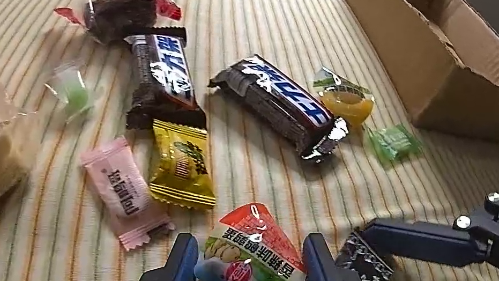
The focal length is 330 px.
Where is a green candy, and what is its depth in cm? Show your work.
Pixel: (394, 142)
Edges: (387, 127), (403, 162)
Span in the image = √((403 − 387)² + (162 − 127)²) = 38 px
Real span ≈ 2.5 cm
Depth = focal length × real span / span in the image = 330 × 2.5 / 38 = 21.7 cm
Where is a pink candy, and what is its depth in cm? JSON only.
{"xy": [123, 187], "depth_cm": 12.9}
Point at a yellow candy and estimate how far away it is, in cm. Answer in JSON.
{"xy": [182, 166], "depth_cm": 13.2}
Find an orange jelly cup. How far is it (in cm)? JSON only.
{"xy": [348, 102], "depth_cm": 19.4}
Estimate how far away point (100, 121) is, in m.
0.152
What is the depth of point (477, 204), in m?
0.196
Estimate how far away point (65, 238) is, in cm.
11.3
